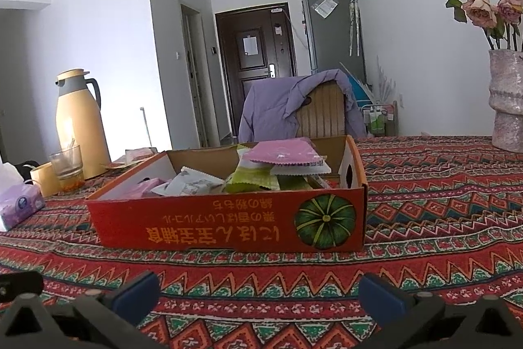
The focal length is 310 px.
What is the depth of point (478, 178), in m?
0.42
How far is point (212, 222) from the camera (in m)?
0.31
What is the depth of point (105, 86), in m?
2.72
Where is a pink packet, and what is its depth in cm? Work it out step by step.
Pixel: (299, 151)
Opposite edges: (248, 151), (315, 151)
Size in the image = 315 - 248 = 67 px
Real size ≈ 6.9 cm
Depth = focal length × real size / size in the image = 310 × 6.9 / 67 = 31.9 cm
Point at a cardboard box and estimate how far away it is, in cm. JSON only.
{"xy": [308, 220], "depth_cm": 28.8}
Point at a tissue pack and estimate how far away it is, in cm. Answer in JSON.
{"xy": [20, 201], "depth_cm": 50.4}
